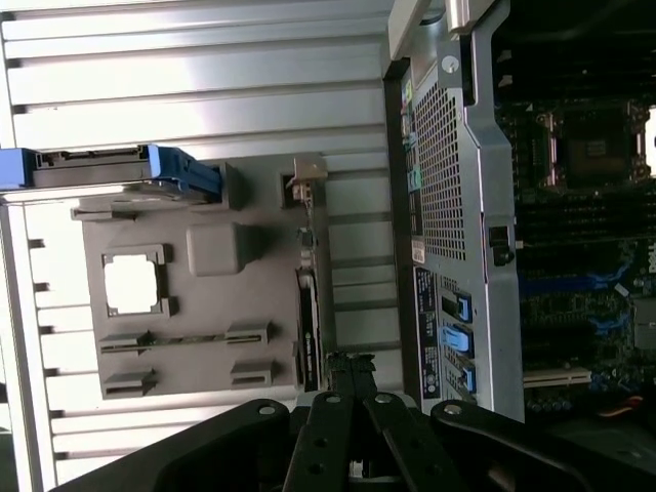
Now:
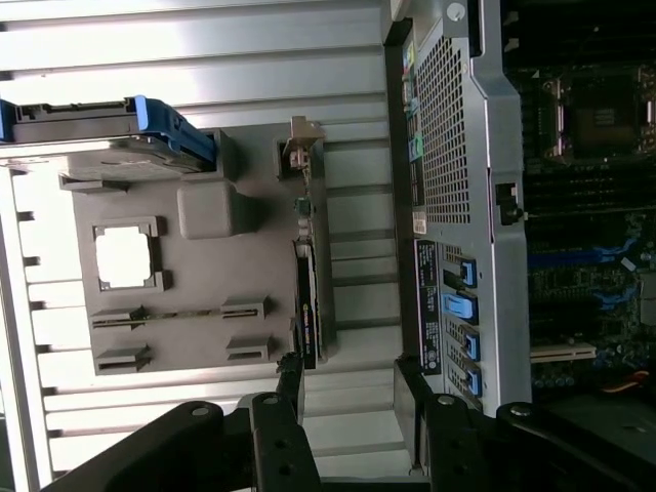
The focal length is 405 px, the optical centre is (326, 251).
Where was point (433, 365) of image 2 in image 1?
[432, 389]
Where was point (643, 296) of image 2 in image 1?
[636, 321]
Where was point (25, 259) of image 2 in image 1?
[35, 285]
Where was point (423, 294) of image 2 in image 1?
[422, 320]
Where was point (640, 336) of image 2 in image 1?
[634, 360]
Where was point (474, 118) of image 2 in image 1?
[468, 163]
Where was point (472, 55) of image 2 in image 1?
[465, 104]
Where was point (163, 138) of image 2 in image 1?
[173, 181]
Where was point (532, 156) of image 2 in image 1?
[527, 186]
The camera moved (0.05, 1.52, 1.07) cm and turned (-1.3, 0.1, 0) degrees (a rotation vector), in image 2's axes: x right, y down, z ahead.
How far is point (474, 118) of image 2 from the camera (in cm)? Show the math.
Same point in image 1: (468, 163)
Lens distortion: small
Corrected for the turn = (468, 163) rotated by (1.3, -0.1, 0) degrees = (468, 153)
Shift in y = 153 - 118 = 35 px
Pixels from centre = 153 - 251 = -98 px
Depth = (focal length * move down - pixels from centre * move ahead) / shift = (405 * 1.52 - (-98) * 1.07) / 35 = (615.6 - (-104.86)) / 35 = 720.46 / 35 = 20.6 cm
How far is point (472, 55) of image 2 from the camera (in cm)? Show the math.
Same point in image 1: (465, 104)
Lens distortion: small
Corrected for the turn = (465, 104) rotated by (1.3, -0.1, 0) degrees = (465, 94)
Shift in y = 94 - 55 = 39 px
Pixels from centre = 94 - 251 = -157 px
Depth = (focal length * move down - pixels from centre * move ahead) / shift = (405 * 1.52 - (-157) * 1.07) / 39 = (615.6 - (-167.99)) / 39 = 783.59 / 39 = 20.1 cm
